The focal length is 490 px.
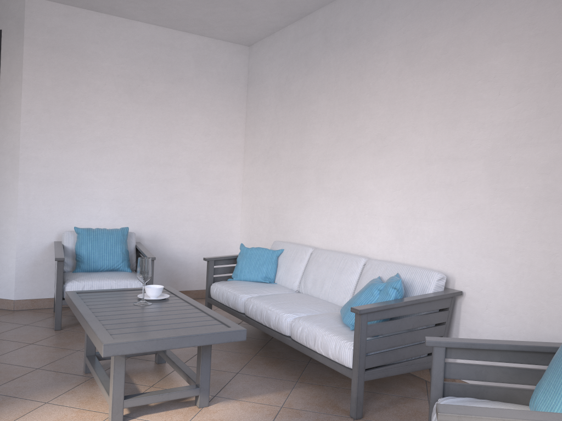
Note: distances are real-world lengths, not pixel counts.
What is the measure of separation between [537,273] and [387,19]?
214 centimetres

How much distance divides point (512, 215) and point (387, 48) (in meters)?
1.62

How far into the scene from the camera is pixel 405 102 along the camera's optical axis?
3.46 m

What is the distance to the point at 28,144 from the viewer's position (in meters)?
4.51

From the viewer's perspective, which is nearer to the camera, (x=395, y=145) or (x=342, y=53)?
(x=395, y=145)

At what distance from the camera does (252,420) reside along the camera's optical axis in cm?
252

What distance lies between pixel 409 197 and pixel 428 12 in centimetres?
126

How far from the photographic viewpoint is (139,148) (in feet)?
16.5

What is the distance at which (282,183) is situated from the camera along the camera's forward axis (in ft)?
16.0

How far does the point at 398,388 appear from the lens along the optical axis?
121 inches

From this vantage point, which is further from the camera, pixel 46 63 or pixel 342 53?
pixel 46 63

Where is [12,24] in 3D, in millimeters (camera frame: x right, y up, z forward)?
(-2470, 1712, 4484)

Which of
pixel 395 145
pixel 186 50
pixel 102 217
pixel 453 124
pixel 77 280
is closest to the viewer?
pixel 453 124

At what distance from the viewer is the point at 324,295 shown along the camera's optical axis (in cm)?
368

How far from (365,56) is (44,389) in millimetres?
3199

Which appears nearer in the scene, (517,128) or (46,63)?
(517,128)

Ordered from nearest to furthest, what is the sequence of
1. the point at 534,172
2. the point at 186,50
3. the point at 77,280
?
1. the point at 534,172
2. the point at 77,280
3. the point at 186,50

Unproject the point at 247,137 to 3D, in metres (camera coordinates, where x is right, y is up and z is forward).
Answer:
(-0.39, 0.84, 5.59)

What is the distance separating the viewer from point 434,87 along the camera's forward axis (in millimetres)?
3234

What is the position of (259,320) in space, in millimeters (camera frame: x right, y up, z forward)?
(-157, -796, 3519)

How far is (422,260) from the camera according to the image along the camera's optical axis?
3.28m

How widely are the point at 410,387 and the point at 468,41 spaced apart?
7.21ft

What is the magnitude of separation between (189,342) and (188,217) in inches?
122
